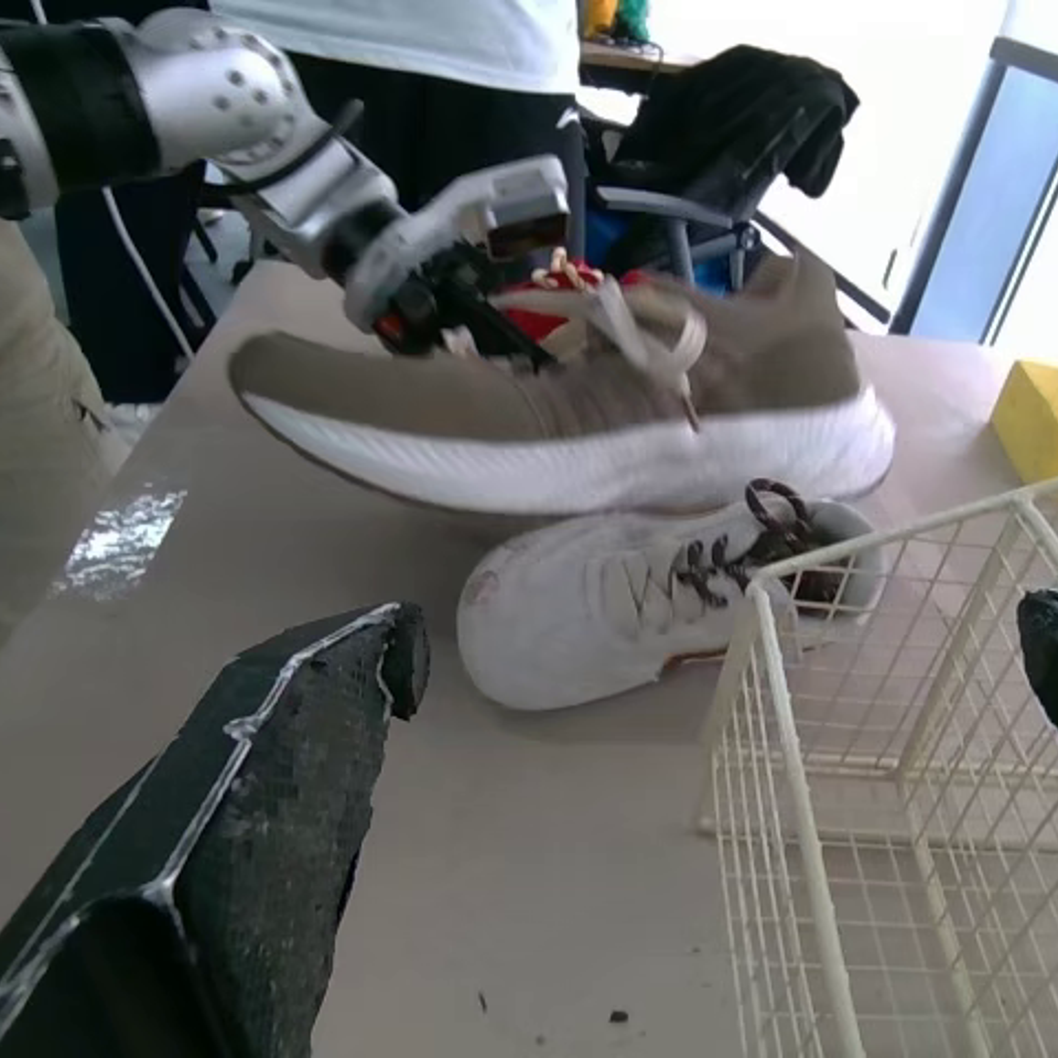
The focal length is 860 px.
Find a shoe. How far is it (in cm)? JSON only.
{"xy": [693, 395], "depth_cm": 37.6}
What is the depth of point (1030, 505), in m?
0.23
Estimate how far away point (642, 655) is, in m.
0.34
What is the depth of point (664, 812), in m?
0.31
